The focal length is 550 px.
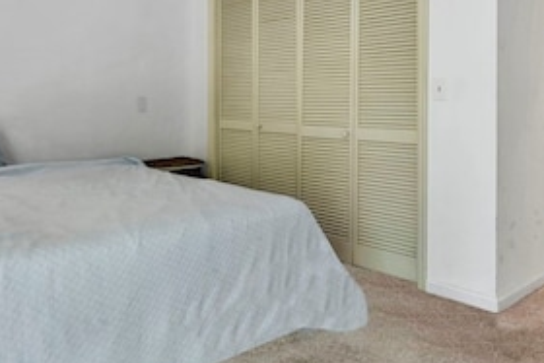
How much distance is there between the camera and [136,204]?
2.26 m

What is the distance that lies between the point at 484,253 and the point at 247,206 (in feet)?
4.55

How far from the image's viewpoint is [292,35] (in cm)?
383

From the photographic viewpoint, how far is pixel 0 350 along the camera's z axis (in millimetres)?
1585

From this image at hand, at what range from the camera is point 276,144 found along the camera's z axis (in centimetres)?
406

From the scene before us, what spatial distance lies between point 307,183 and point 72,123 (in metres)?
1.77

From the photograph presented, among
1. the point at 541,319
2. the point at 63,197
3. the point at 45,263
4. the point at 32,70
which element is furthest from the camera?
the point at 32,70

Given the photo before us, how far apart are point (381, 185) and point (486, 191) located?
648mm

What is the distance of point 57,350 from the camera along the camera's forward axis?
171cm

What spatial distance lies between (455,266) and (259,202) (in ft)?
4.32

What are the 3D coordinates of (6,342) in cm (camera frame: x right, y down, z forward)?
(-79, 47, 159)

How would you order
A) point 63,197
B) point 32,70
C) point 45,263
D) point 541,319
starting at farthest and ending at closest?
point 32,70, point 541,319, point 63,197, point 45,263

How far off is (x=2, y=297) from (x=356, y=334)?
1584 millimetres

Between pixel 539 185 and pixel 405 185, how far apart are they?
2.43ft

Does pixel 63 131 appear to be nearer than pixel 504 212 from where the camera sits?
No

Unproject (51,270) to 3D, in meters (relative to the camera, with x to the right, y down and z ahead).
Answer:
(-0.69, 0.27, 1.66)

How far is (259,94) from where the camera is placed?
162 inches

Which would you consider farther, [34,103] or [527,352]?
[34,103]

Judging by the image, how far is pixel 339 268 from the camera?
2601mm

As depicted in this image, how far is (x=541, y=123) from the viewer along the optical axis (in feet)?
10.9

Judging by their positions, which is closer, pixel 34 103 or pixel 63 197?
pixel 63 197

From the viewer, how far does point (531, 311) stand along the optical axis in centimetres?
304

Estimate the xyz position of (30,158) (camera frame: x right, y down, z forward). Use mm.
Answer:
(-1724, -168, 3679)
